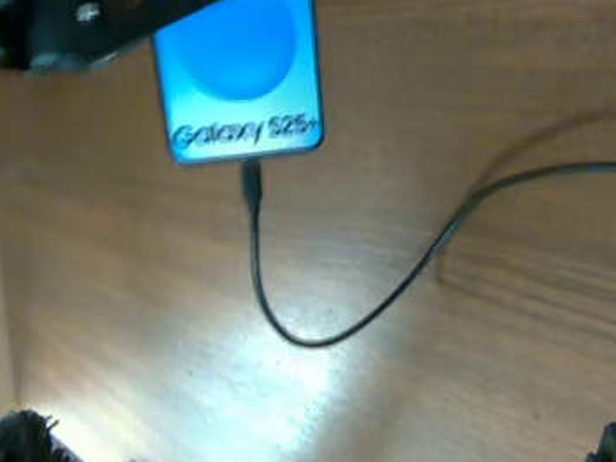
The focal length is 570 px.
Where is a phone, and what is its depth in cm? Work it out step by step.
Location: (237, 49)
Opposite edges: (154, 46), (316, 35)
Size in the image = sqrt((316 - 154)^2 + (46 - 35)^2) = 162 px
Actual size ≈ 7.4 cm
Distance = focal length * actual size / size in the image = 570 * 7.4 / 162 = 26.0 cm
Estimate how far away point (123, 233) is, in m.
0.615
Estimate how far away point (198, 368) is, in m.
0.559
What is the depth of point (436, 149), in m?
0.351
